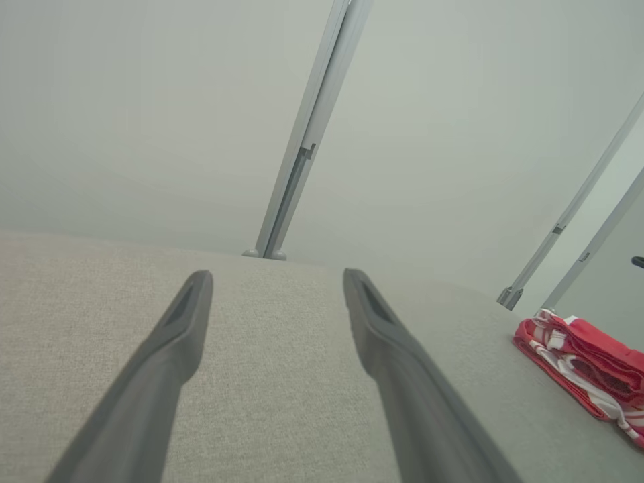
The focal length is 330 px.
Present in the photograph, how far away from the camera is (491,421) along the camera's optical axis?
304mm

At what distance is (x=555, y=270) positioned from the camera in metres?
1.117

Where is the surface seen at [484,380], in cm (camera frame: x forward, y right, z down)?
(36.1, 16.4, 14.2)

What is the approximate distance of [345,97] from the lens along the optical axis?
69.1cm

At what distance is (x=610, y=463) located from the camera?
327mm

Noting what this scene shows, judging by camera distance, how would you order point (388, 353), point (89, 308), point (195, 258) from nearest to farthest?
point (388, 353) < point (89, 308) < point (195, 258)

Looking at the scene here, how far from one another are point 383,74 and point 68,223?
0.679 meters

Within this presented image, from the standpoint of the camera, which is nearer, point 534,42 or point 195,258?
point 195,258

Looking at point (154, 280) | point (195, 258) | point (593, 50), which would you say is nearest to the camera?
point (154, 280)

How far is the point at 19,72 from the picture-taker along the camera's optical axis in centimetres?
41.9

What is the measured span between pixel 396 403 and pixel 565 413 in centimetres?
41.1

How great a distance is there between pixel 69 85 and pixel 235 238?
0.403 meters

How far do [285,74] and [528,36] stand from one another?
1.929 feet

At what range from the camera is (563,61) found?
2.800 ft

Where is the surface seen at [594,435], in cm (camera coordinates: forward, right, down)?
(35.6, 27.3, 19.5)

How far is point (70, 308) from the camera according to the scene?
231 millimetres

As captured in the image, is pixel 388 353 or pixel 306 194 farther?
pixel 306 194

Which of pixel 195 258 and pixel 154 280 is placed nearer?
pixel 154 280

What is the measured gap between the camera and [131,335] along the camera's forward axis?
0.755 feet

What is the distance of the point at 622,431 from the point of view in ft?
1.273

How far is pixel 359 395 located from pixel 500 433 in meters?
0.129

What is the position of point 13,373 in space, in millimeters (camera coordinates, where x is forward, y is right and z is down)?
(170, -179, 78)

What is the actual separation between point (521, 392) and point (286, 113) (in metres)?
0.561
